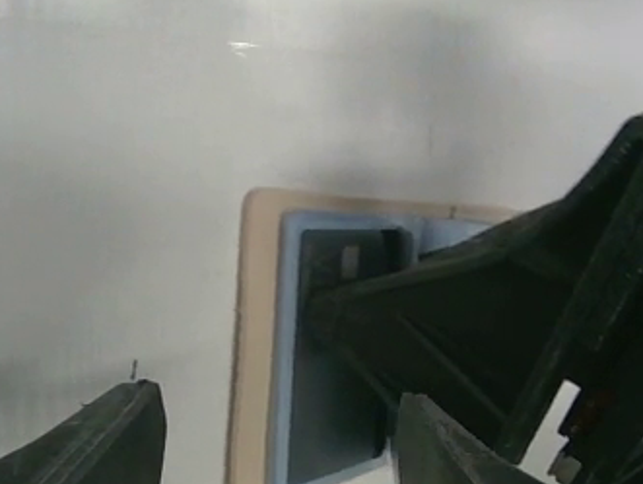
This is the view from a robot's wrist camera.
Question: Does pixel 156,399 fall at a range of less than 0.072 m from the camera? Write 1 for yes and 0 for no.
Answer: 0

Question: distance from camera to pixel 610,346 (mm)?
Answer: It's about 184 mm away.

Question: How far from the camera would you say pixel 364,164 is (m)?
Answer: Maybe 0.270 m.

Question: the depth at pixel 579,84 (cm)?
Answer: 36.8 cm or so.

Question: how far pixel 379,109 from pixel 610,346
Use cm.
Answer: 12.4 cm

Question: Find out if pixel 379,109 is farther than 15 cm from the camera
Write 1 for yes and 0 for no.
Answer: 1

